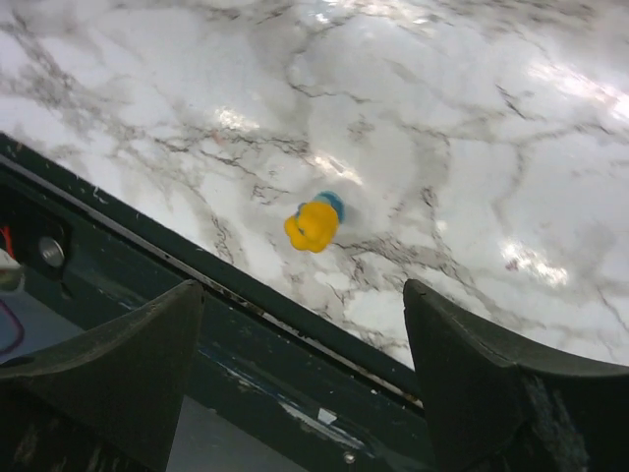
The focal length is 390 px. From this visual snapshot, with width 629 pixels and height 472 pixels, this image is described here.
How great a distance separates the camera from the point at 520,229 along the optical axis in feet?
0.776

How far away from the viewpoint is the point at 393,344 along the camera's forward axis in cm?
29.3

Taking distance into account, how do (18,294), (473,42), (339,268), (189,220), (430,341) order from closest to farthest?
(430,341) → (473,42) → (339,268) → (189,220) → (18,294)

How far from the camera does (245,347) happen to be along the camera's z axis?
0.342 m

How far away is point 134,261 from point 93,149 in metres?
0.101

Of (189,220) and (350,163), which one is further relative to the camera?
(189,220)

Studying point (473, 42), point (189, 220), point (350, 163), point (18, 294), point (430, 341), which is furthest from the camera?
point (18, 294)

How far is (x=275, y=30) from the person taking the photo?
0.797 feet

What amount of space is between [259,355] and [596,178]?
0.278m

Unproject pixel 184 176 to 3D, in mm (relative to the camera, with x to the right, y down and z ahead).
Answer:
(-104, -48, 302)

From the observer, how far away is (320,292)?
0.297m

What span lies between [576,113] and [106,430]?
9.83 inches

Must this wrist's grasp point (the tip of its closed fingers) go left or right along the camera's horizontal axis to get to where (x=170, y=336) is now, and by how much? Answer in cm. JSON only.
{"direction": "left", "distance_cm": 3.8}

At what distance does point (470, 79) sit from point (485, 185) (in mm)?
62

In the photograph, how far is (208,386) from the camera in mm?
370

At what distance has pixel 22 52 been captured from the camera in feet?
1.020

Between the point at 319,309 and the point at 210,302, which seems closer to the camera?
the point at 319,309

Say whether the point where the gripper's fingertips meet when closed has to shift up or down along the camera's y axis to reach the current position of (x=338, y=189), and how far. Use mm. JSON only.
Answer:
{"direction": "up", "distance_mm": 53}

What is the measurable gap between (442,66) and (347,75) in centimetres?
5.6

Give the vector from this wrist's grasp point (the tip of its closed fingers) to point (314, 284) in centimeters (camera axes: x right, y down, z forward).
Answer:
(0.4, 1.6, 14.8)

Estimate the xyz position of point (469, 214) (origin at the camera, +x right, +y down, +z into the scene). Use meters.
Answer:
(0.096, -0.015, 0.243)

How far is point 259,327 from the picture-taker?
33.0 centimetres

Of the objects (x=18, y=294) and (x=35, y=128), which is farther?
(x=18, y=294)

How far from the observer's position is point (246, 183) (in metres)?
0.286

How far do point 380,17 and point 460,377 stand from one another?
20.8 cm

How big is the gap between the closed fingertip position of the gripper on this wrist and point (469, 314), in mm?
65

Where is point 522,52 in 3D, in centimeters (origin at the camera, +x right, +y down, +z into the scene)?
(11.1, -10.0, 20.6)
